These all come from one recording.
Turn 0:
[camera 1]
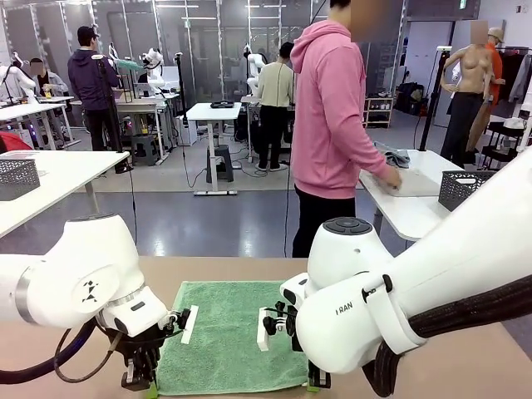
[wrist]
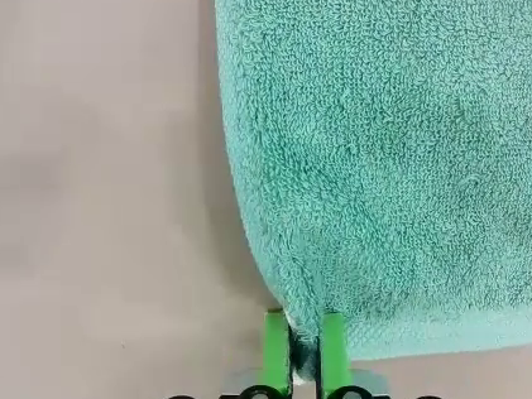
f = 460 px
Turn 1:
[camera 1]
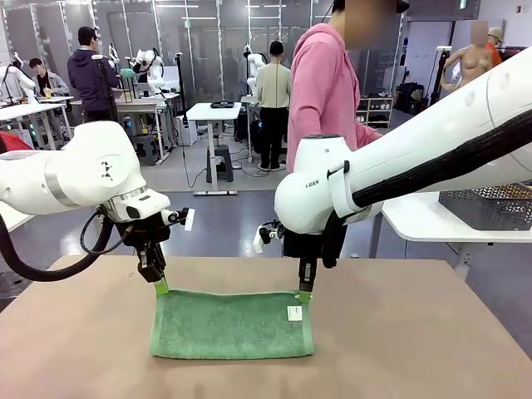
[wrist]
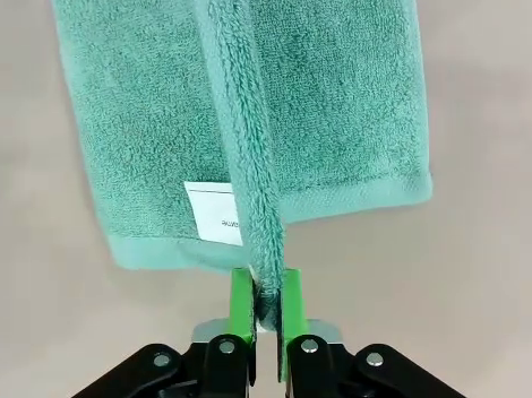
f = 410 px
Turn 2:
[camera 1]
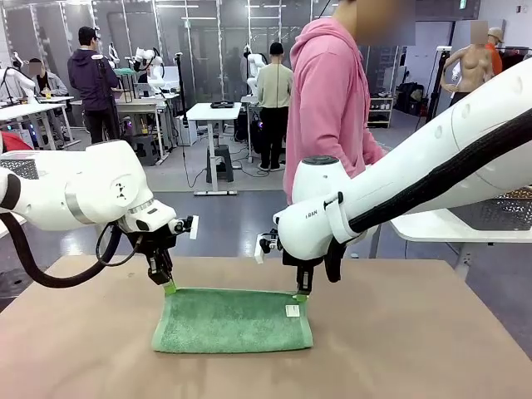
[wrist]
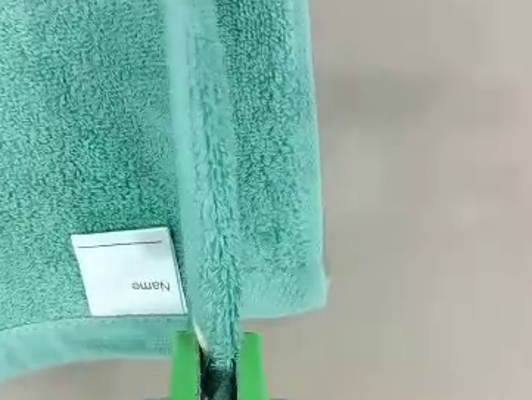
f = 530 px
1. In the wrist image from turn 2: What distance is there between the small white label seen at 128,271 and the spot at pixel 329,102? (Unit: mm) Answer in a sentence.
The direct distance between the small white label seen at 128,271 and the spot at pixel 329,102 works out to 87 mm.
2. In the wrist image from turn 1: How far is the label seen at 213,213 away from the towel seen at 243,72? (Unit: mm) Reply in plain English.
Straight-line distance, the label seen at 213,213 to the towel seen at 243,72: 114 mm.
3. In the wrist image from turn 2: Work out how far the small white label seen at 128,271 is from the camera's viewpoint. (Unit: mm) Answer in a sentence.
The distance between the lens and the small white label seen at 128,271 is 160 mm.
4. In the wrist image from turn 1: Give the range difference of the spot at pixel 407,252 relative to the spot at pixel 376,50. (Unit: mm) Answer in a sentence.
The depth of the spot at pixel 407,252 exceeds that of the spot at pixel 376,50 by 49 mm.
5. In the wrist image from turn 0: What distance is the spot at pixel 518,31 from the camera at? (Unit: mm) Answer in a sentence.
The spot at pixel 518,31 lies at roughly 122 mm from the camera.
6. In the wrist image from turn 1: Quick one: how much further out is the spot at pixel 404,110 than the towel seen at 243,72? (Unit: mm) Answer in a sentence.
The difference in camera distance, the spot at pixel 404,110 minus the towel seen at 243,72, is 79 mm.
